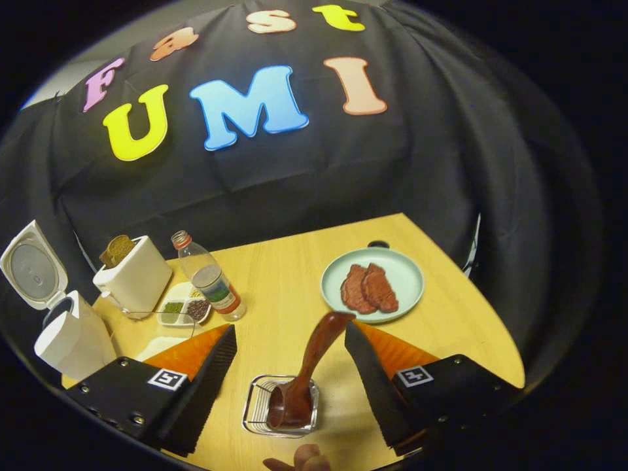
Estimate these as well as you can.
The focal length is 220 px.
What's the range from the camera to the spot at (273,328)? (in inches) Its depth is about 14.2 in.
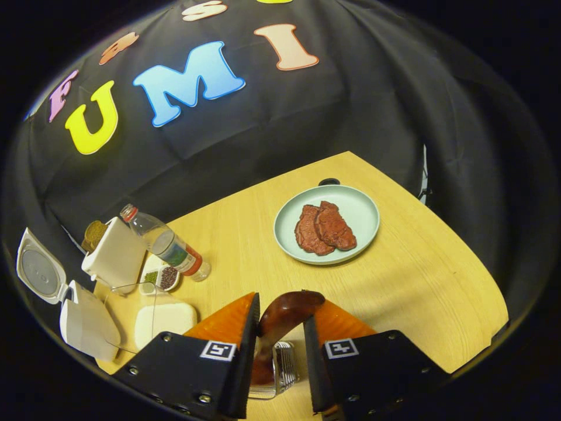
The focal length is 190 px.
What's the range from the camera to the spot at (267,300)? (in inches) Its depth is about 11.3 in.
